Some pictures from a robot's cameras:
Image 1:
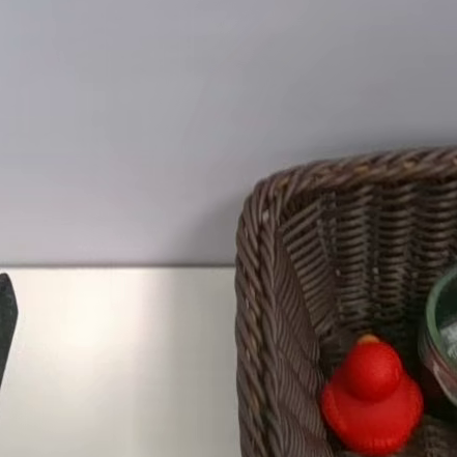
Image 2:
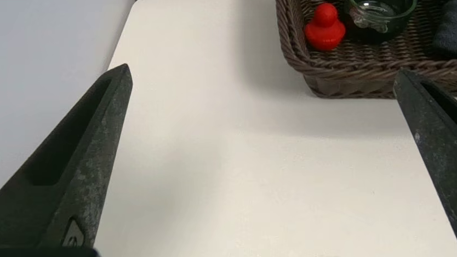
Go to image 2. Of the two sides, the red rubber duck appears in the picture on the right.
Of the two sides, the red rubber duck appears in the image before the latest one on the right.
